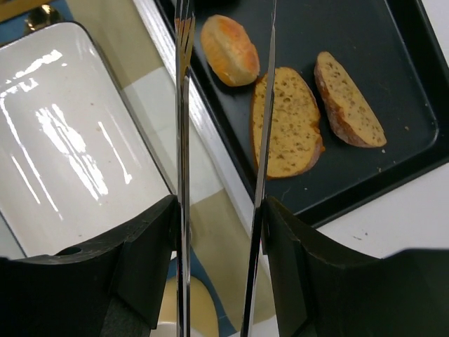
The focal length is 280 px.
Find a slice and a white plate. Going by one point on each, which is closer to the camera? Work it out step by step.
Slice: at (354, 123), depth ~ 25.1 cm
White plate: at (78, 166), depth ~ 27.7 cm
Compare the depths: 25.1 < 27.7
Answer: slice
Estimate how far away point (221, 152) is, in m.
0.29
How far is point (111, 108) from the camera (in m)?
0.27
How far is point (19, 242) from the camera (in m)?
0.26
